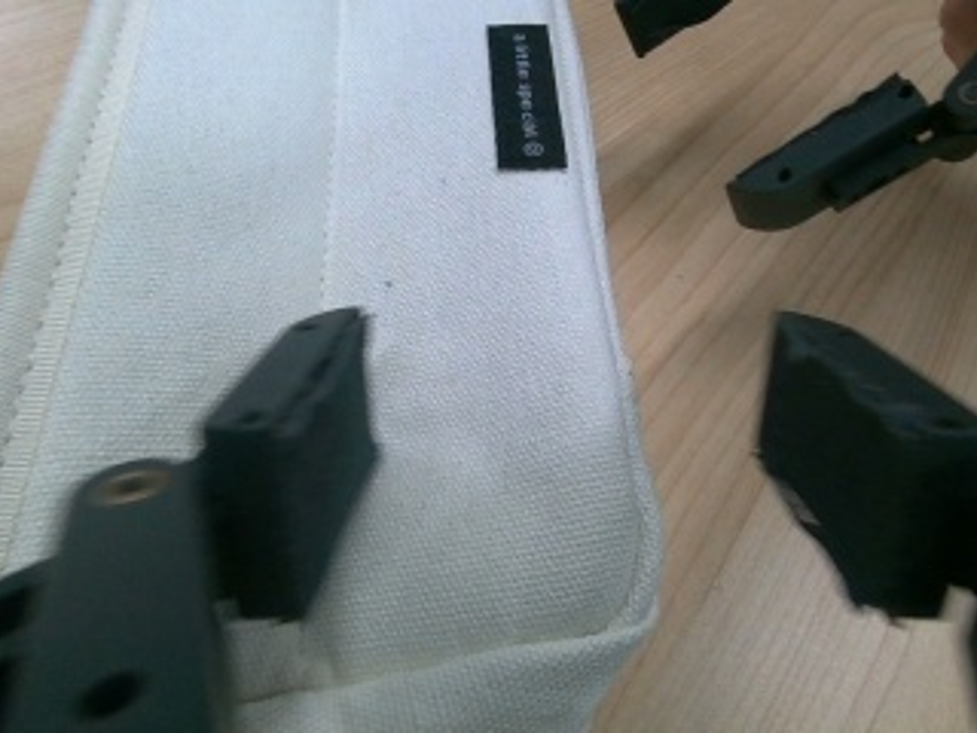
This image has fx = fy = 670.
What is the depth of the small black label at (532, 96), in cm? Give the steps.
Real size ~ 1.1 cm
Edges: (491, 100), (555, 95)
Size in pixels = sqrt((555 - 491)**2 + (100 - 95)**2) = 64 px
Distance = focal length * real size / size in pixels = 670 * 1.1 / 64 = 11.5 cm
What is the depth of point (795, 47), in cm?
26.0
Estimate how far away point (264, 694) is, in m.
0.078
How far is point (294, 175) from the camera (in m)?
0.112
